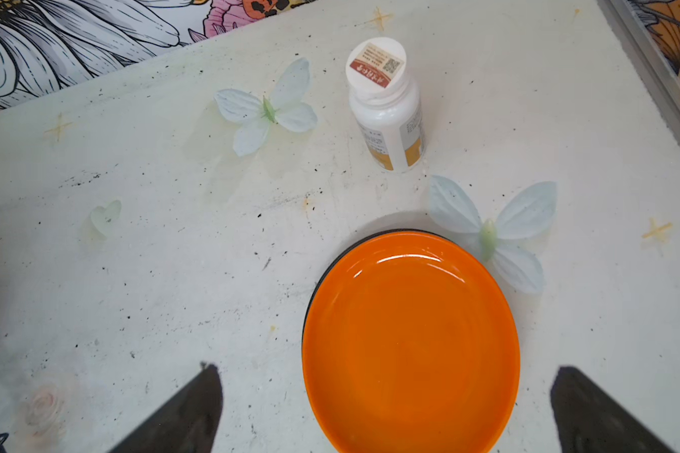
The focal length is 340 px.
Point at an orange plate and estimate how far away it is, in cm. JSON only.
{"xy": [409, 328], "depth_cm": 25.6}
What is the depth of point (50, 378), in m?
0.294
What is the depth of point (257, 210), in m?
0.312
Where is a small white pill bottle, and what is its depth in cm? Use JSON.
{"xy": [385, 92], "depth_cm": 20.5}
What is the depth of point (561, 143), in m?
0.286
